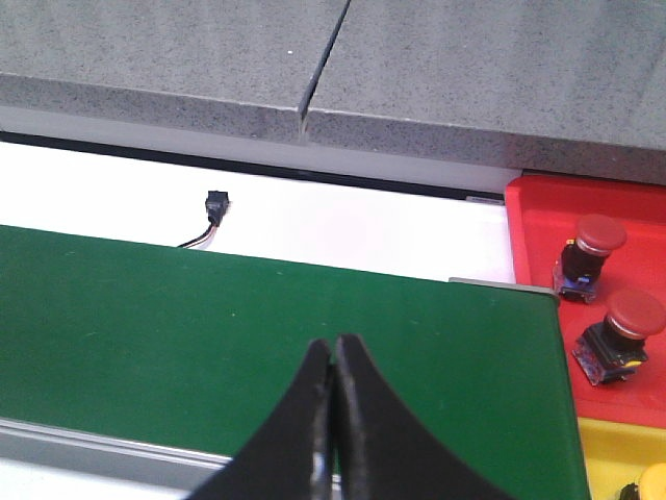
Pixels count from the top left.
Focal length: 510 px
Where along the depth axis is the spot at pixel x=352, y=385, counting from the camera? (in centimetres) 9.1 centimetres
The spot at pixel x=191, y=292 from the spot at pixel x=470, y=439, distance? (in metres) 0.209 metres
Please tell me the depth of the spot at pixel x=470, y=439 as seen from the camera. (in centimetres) 30.0 centimetres
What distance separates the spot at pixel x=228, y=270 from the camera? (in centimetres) 38.2 centimetres
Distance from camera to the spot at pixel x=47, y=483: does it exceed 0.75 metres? No
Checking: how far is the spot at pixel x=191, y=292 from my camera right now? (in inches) 14.5 inches
